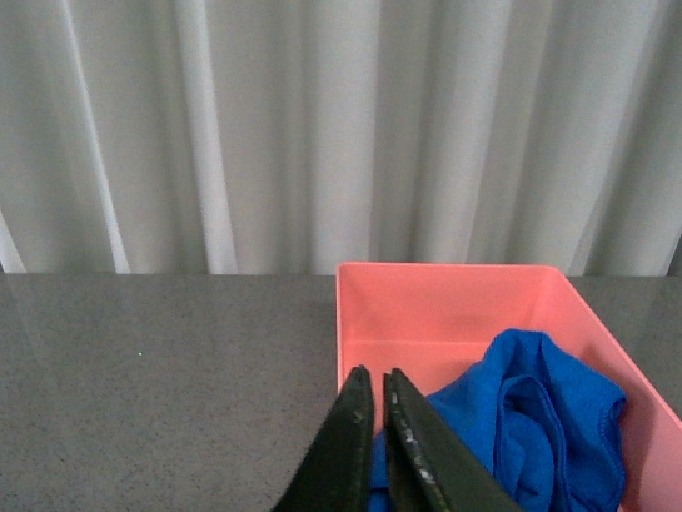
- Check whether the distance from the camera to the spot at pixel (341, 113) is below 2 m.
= yes
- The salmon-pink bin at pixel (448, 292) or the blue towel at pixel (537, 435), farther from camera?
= salmon-pink bin
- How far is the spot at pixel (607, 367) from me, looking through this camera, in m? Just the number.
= 0.435
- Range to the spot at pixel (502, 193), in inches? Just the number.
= 27.5
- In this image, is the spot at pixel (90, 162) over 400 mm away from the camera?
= yes
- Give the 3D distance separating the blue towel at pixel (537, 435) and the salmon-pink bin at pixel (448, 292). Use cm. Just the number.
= 20.4
